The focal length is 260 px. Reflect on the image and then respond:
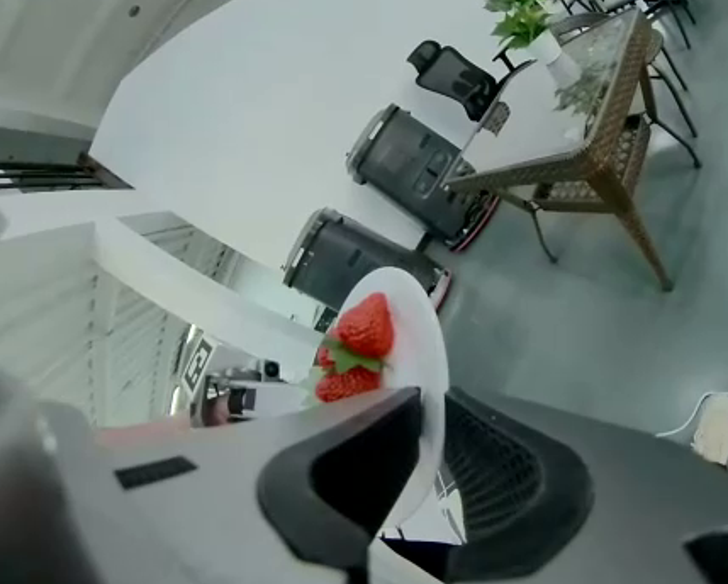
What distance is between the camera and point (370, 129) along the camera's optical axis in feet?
4.82

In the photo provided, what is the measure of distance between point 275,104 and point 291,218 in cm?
99.6

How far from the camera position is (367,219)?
2.24 m

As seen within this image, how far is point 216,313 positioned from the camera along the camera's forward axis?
5.513 ft

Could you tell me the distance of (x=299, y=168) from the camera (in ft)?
6.91

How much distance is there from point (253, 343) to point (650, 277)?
81.57 inches

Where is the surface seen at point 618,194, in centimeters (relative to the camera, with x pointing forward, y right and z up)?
(38.7, 59.0, 23.0)

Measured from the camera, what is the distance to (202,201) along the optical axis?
88.32 inches

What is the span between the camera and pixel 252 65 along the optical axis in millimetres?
1774

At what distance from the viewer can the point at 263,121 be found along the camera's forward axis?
6.446 ft

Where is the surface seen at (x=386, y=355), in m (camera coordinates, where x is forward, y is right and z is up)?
(0.139, 0.011, -0.035)

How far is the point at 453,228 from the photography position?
1.72 metres

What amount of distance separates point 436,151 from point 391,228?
84.8 centimetres

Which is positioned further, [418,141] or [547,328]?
[418,141]

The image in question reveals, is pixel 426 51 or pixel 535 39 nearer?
pixel 535 39

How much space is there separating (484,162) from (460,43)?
2.09 m

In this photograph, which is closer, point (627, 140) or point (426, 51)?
point (627, 140)
